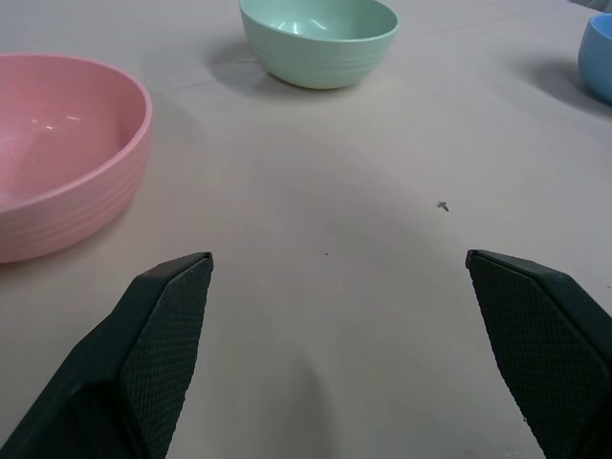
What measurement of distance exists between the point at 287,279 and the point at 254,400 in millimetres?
60

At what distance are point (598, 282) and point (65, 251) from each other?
280 millimetres

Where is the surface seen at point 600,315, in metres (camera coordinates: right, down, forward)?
(0.051, 0.015, 0.065)

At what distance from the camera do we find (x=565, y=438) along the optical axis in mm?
65

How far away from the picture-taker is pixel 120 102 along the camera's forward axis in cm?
22.0

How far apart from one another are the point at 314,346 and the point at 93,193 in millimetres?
117

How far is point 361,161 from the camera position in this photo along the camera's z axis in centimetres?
26.3

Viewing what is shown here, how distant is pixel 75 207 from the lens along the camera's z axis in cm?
15.7

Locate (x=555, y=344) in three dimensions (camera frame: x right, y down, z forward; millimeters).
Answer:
(45, 21, 67)

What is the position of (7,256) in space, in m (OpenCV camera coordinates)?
(-0.129, 0.011, 0.160)

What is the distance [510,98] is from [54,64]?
370 mm

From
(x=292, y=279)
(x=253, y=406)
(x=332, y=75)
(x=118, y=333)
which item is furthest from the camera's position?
(x=332, y=75)

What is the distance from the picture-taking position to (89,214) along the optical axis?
167 mm

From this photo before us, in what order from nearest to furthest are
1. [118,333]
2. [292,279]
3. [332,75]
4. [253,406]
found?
[118,333] → [253,406] → [292,279] → [332,75]

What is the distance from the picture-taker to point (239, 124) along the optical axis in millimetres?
280

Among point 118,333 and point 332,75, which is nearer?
point 118,333

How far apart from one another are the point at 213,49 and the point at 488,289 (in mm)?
357

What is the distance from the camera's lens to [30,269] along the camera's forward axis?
17.7 cm

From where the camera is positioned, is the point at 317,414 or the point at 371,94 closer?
the point at 317,414

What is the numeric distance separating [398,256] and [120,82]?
0.185 metres

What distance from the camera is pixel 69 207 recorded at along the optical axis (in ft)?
0.507

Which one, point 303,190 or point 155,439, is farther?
point 303,190

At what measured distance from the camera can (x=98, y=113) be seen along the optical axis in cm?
23.2
